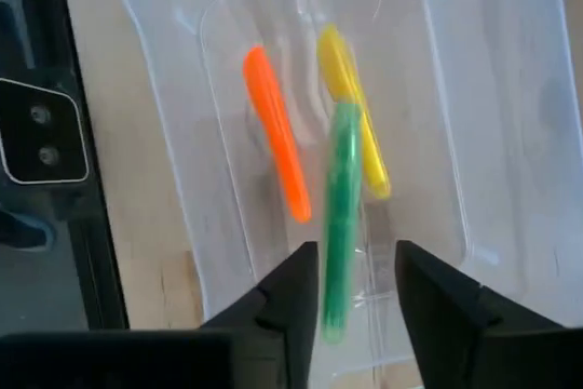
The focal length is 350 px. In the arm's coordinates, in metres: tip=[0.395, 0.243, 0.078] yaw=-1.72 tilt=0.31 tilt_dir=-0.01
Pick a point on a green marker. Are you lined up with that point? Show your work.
Green marker: at (340, 216)
Spot straight below the gripper: (351, 222)
Offset right in the image ≈ -0.006 m
Offset up in the image ≈ 0.008 m
Image right, in the arm's axes = (cos(yaw), sin(yaw)) = (cos(-1.72), sin(-1.72)) = (-0.149, -0.989)
Image up, in the arm's axes = (-sin(yaw), cos(yaw)) = (0.989, -0.149)
Move = offset right * image right + offset up * image up = -0.006 * (-0.149, -0.989) + 0.008 * (0.989, -0.149) = (0.009, 0.005) m
Goal = tip + move = (0.395, 0.243) + (0.009, 0.005) = (0.404, 0.248) m
Distance to move = sqrt(0.009^2 + 0.005^2) = 0.010 m
Lined up (within 0.02 m)? 0.010 < 0.02, so yes
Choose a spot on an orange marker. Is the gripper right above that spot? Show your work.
Orange marker: at (278, 129)
Spot straight below the gripper: (351, 222)
Offset right in the image ≈ -0.037 m
Offset up in the image ≈ 0.048 m
Image right, in the arm's axes = (cos(yaw), sin(yaw)) = (cos(-1.72), sin(-1.72)) = (-0.149, -0.989)
Image up, in the arm's axes = (-sin(yaw), cos(yaw)) = (0.989, -0.149)
Move = offset right * image right + offset up * image up = -0.037 * (-0.149, -0.989) + 0.048 * (0.989, -0.149) = (0.053, 0.029) m
Goal = tip + move = (0.395, 0.243) + (0.053, 0.029) = (0.448, 0.272) m
Distance to move = sqrt(0.053^2 + 0.029^2) = 0.060 m
Lined up (within 0.02 m)? 0.060 >= 0.02, so no
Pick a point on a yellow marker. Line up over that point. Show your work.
Yellow marker: at (343, 77)
Spot straight below the gripper: (351, 222)
Offset right in the image ≈ -0.004 m
Offset up in the image ≈ 0.075 m
Image right, in the arm's axes = (cos(yaw), sin(yaw)) = (cos(-1.72), sin(-1.72)) = (-0.149, -0.989)
Image up, in the arm's axes = (-sin(yaw), cos(yaw)) = (0.989, -0.149)
Move = offset right * image right + offset up * image up = -0.004 * (-0.149, -0.989) + 0.075 * (0.989, -0.149) = (0.075, -0.007) m
Goal = tip + move = (0.395, 0.243) + (0.075, -0.007) = (0.470, 0.236) m
Distance to move = sqrt(0.075^2 + (-0.007)^2) = 0.075 m
Lined up before moving (within 0.02 m)? 0.075 >= 0.02, so no
